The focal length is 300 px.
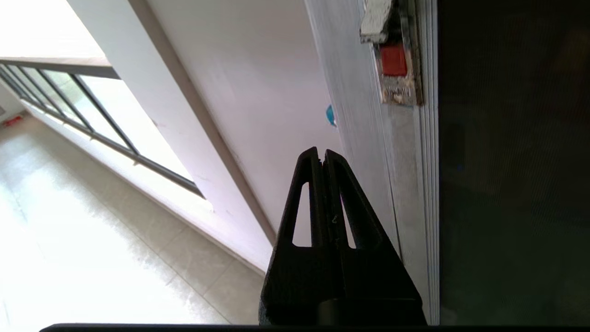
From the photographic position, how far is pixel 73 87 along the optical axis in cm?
204.3

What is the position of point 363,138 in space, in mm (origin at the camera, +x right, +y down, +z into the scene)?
(48, -20, 217)

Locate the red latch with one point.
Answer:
(394, 60)

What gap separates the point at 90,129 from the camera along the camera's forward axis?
2679 mm

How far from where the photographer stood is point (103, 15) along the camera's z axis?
0.820 m

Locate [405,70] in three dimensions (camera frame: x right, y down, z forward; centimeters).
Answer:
(5.7, -5.0, 15.6)

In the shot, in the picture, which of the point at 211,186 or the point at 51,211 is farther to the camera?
the point at 51,211

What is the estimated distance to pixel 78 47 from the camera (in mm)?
1548

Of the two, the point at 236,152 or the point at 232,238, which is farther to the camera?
the point at 232,238

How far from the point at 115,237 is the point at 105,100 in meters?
1.219

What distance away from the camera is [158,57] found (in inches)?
30.57

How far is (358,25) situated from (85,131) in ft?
10.795

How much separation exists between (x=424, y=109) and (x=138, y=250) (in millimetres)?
2486

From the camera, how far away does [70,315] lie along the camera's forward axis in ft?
6.465

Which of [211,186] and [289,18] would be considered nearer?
[289,18]

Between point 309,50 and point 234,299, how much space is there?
1.578m

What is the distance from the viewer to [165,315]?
68.96 inches

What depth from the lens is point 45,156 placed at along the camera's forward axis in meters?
4.166
